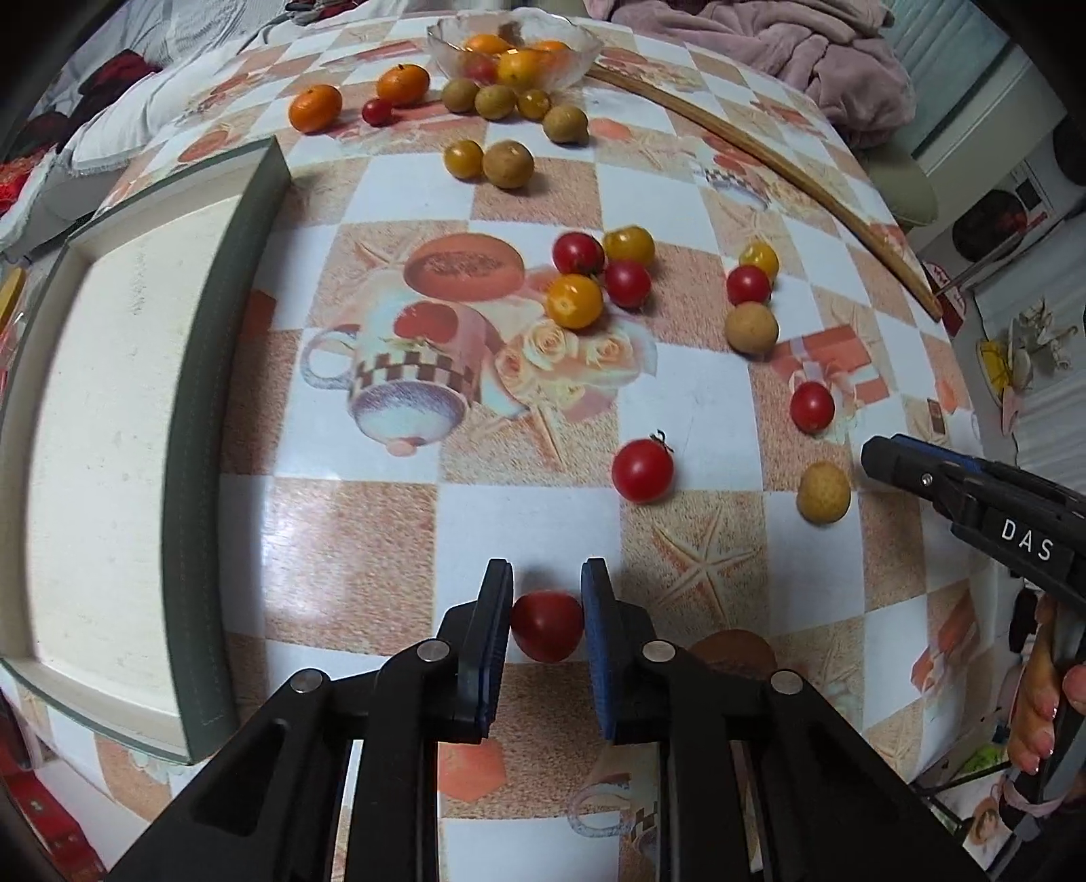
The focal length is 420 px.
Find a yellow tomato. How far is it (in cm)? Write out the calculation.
Pixel: (575, 298)
Edge pixels: (546, 302), (603, 302)
Apparent size = 603 − 546 = 57 px
Physical size ≈ 2.2 cm
Distance = focal length × physical size ÷ apparent size = 420 × 2.2 ÷ 57 = 16.2 cm
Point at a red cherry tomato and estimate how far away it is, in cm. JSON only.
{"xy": [544, 620], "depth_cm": 11.2}
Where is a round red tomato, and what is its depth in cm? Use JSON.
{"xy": [812, 402], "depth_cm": 15.9}
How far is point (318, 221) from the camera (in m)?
0.166
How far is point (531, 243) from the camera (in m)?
0.176
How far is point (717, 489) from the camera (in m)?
0.159
